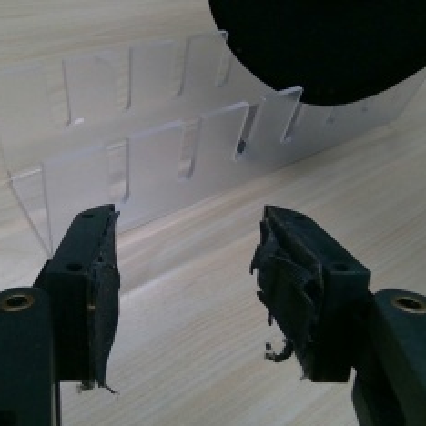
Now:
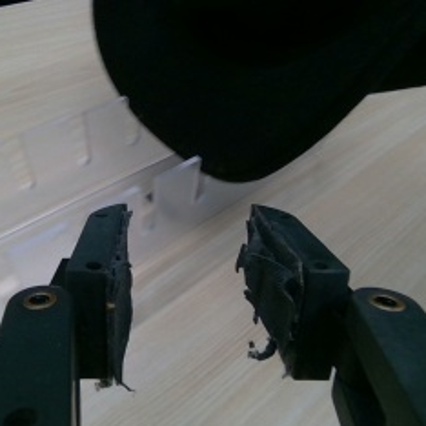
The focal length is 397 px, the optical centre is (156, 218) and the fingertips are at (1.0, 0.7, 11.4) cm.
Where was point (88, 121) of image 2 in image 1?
[189, 48]
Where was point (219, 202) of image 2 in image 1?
[302, 149]
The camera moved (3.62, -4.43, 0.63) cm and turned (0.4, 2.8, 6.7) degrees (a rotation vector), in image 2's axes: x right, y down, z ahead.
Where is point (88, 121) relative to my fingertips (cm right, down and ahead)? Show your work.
In image 1: (189, 48)
Lens distortion: small
Without the rotation = (189, 48) rotated by (-0.4, -2.8, -6.7) degrees = (150, 50)
Disparity in y = 50 - 121 = -71 px
Pixels from centre = 50 - 218 = -168 px
Depth = (focal length * move down - pixels from centre * move ahead) / disparity = (397 * (-4.43) - (-168) * 0.63) / (-71) = (-1758.71 - (-105.84)) / (-71) = -1652.87 / (-71) = 23.3 cm
Right of the camera = (x - centre x) * depth / focal length = (88 - 156) * 23.3 / 397 = -4.0 cm
Down from the camera = (y - centre y) * depth / focal length = (121 - 218) * 23.3 / 397 = -5.7 cm
From the fingertips = (right, down, depth) - fingertips = (-4.0, -5.7, 23.3) - (1.0, 0.7, 11.4) = (-5.0, -6.4, 11.9) cm
Is that point where the fingertips would close? no
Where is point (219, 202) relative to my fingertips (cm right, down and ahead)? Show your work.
In image 1: (302, 149)
Lens distortion: small
Without the rotation = (302, 149) rotated by (-0.4, -2.8, -6.7) degrees = (272, 138)
Disparity in y = 138 - 202 = -64 px
Pixels from centre = 138 - 218 = -80 px
Depth = (focal length * move down - pixels from centre * move ahead) / disparity = (397 * (-4.43) - (-80) * 0.63) / (-64) = (-1758.71 - (-50.4)) / (-64) = -1708.31 / (-64) = 26.7 cm
Right of the camera = (x - centre x) * depth / focal length = (219 - 156) * 26.7 / 397 = 4.2 cm
Down from the camera = (y - centre y) * depth / focal length = (202 - 218) * 26.7 / 397 = -1.1 cm
From the fingertips = (right, down, depth) - fingertips = (4.2, -1.1, 26.7) - (1.0, 0.7, 11.4) = (3.2, -1.8, 15.3) cm
Is that point where the fingertips would close? no
